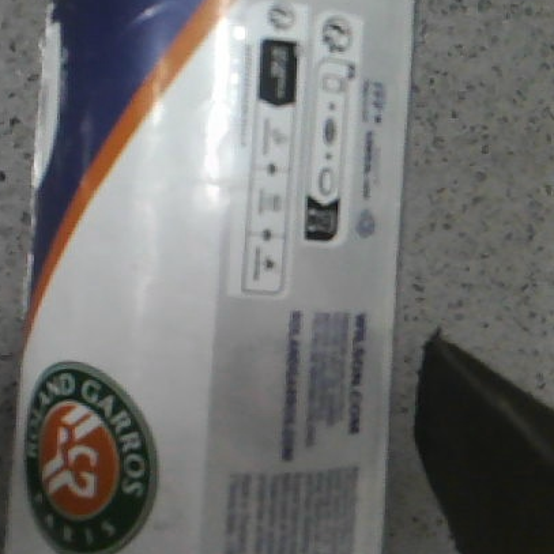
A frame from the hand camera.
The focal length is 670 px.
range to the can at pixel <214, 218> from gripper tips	0.038 metres
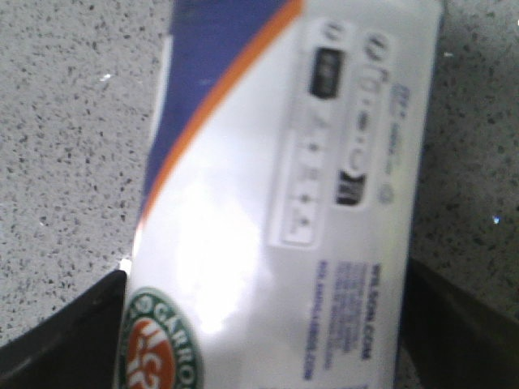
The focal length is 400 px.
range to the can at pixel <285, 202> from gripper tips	0.051 metres
